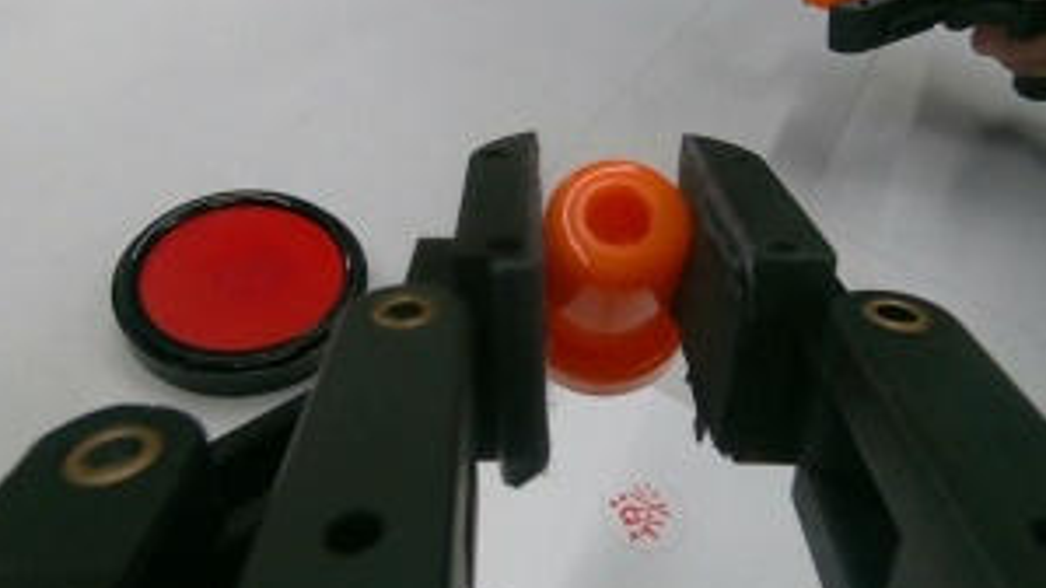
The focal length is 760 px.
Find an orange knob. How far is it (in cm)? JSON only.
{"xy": [613, 211], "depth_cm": 10.3}
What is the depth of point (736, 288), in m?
0.084
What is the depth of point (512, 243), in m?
0.083
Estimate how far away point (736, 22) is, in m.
0.404
